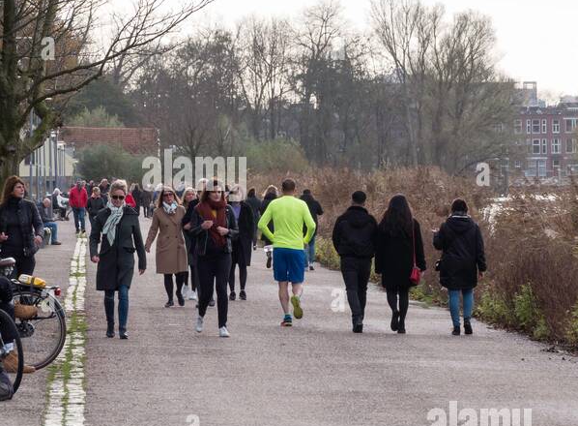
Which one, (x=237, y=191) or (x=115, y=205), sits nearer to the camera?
(x=115, y=205)

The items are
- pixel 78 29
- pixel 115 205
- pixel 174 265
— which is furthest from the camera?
pixel 78 29

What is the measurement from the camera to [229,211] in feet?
83.9

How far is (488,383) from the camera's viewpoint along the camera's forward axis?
51.8 ft

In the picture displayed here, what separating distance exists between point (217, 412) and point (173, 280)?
13.6 m

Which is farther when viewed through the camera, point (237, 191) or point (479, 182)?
point (479, 182)

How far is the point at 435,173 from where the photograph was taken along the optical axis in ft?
142

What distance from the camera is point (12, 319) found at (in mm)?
15108

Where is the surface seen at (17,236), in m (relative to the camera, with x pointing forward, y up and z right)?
(21.21, -0.29, -3.29)

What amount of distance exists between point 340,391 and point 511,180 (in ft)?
52.3

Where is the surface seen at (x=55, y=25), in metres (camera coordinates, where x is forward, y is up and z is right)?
(38.11, 4.08, -5.09)

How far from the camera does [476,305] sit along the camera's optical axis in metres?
25.4

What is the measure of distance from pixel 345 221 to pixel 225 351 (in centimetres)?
395

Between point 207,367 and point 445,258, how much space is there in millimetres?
5427

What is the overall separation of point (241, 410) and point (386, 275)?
8.72 m

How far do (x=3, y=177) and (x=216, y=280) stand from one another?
13.9 m

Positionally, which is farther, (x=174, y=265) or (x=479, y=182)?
(x=479, y=182)

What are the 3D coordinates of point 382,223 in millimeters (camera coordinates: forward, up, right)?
(22142, -128, 1168)

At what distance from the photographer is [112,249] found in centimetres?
1995

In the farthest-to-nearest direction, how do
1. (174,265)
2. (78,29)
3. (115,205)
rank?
(78,29)
(174,265)
(115,205)

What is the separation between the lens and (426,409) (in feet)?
45.0

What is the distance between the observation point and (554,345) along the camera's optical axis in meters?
20.1

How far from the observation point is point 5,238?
21.1 meters
